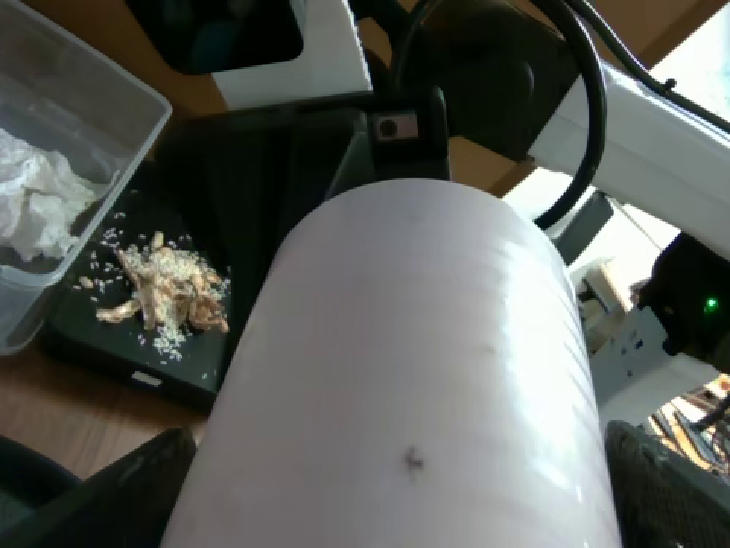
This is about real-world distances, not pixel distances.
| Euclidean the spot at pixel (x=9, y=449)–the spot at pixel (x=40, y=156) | 283 millimetres |
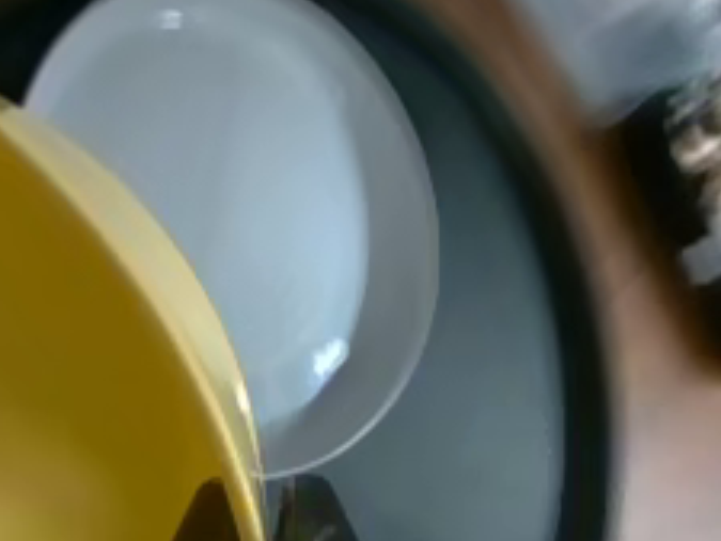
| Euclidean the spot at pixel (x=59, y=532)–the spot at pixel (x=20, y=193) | 44 millimetres |
